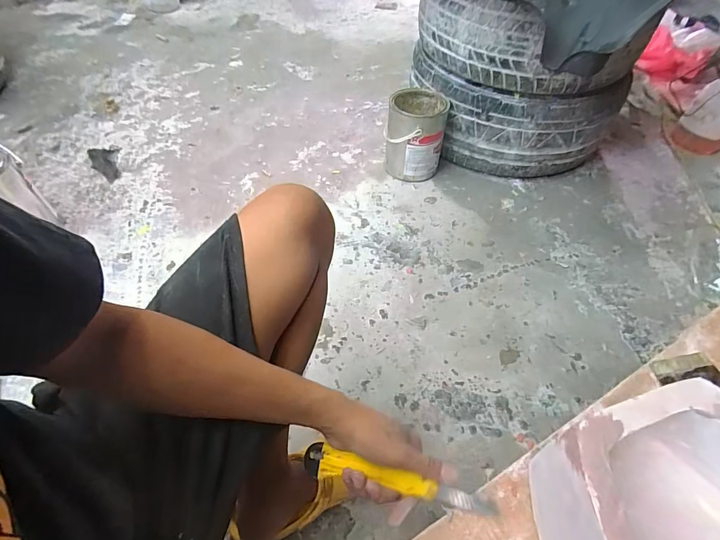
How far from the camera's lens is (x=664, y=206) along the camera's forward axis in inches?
44.15

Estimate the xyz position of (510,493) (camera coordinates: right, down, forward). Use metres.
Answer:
(0.161, 0.239, 0.411)

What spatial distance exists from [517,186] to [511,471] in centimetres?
92.9

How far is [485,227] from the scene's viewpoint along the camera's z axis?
1052 mm

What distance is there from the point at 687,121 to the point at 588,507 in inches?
55.70

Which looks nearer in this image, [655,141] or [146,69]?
[655,141]

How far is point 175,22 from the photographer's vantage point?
6.184 ft

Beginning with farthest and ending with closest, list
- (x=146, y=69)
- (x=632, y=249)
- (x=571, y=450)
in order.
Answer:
1. (x=146, y=69)
2. (x=632, y=249)
3. (x=571, y=450)

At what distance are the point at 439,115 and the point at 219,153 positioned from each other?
0.691m

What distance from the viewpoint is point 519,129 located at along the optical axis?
1.039m

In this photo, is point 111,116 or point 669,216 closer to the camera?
point 669,216

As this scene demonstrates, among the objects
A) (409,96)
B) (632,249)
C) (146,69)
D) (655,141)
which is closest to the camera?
(632,249)

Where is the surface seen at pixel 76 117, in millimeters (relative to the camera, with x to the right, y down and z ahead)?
(-983, -528, 1332)

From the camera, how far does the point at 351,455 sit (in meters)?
0.419

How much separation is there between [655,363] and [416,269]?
1.715ft

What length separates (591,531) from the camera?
0.961 ft

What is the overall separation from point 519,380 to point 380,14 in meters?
1.993

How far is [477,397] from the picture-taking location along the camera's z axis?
29.57 inches

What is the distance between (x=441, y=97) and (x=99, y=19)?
183.3 centimetres

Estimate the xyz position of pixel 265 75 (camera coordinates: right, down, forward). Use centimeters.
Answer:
(-38.6, -79.0, 156.1)

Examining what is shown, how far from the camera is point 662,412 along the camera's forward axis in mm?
337

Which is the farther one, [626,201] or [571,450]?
[626,201]

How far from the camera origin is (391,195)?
3.684ft
